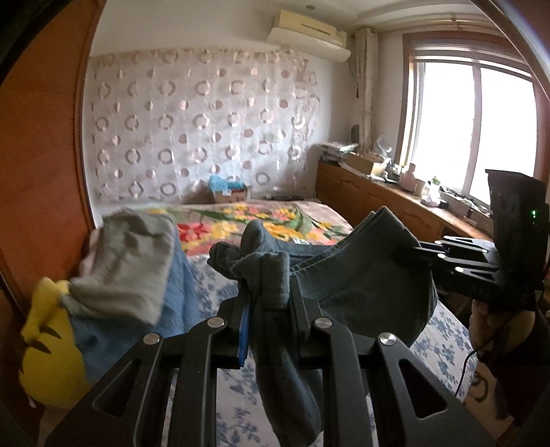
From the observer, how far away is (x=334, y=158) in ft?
6.60

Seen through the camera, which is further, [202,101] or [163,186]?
[163,186]

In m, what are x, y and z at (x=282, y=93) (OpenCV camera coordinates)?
(0.118, -1.294, 1.687)

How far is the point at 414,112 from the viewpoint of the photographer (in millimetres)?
1403

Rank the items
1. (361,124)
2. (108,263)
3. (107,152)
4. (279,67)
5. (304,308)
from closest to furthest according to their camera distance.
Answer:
(304,308)
(108,263)
(107,152)
(279,67)
(361,124)

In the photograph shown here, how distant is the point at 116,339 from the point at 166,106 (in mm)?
1840

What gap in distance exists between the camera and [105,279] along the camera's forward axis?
19.3 centimetres

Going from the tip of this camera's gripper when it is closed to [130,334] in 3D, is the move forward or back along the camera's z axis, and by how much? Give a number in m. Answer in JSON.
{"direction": "forward", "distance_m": 0.045}

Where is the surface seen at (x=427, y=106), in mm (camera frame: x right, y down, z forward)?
(1444, -1157, 1293)

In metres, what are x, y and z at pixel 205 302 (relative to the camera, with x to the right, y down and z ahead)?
(-0.108, 0.118, 0.336)

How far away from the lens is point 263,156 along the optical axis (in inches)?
76.17

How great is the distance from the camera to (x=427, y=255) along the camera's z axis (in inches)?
5.78

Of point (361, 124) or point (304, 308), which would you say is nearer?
point (304, 308)

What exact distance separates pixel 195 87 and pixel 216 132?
18.49 inches

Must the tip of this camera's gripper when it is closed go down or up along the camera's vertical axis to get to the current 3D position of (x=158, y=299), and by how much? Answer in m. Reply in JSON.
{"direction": "down", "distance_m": 0.041}

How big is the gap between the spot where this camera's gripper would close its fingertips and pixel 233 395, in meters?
0.18

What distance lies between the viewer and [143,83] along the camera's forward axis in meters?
1.22

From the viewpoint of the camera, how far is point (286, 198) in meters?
2.11

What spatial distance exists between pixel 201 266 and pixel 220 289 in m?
0.08

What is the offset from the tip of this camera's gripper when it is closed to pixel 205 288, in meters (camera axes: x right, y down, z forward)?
(-0.116, 0.066, 0.236)

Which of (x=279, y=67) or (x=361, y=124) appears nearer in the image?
(x=279, y=67)

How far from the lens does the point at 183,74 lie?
131.8 centimetres

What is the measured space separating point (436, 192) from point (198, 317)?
1775mm

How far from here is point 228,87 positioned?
1517mm

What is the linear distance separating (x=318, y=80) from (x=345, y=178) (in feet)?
3.48

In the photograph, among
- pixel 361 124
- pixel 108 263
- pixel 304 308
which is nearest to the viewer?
pixel 304 308

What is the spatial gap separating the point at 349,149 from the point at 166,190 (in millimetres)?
1783
